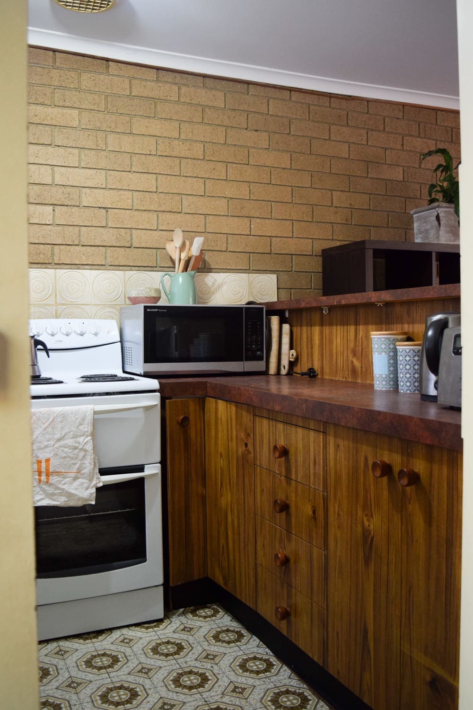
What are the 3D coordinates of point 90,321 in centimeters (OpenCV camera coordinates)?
(-69, -16, 292)

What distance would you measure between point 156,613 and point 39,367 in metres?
1.14

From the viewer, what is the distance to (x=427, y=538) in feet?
4.27

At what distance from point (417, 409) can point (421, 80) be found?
289cm

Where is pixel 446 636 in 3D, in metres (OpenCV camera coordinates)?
(0.42, 0.57, 1.25)

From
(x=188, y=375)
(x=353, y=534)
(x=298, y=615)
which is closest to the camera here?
(x=353, y=534)

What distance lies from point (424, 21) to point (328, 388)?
1957 millimetres

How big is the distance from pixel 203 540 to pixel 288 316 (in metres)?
1.11

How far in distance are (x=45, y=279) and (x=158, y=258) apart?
58 centimetres

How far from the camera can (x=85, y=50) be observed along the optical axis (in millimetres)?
2984

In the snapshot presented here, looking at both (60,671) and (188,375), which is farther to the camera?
(188,375)

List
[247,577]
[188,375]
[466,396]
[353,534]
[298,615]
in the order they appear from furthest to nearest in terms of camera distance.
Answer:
[188,375] → [247,577] → [298,615] → [353,534] → [466,396]

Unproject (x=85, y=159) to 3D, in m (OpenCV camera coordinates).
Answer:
(-0.73, -0.95, 3.01)

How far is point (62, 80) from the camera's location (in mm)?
2955

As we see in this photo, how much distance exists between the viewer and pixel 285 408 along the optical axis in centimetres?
185

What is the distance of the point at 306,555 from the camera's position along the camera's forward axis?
1790 millimetres

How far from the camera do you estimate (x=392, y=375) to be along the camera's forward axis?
2.04 meters

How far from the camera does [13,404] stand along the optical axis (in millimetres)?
767

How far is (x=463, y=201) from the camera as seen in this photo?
82 cm

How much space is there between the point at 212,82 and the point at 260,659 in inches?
109

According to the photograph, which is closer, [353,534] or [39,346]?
[353,534]

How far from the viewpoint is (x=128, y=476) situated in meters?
2.26

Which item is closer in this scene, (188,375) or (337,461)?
(337,461)
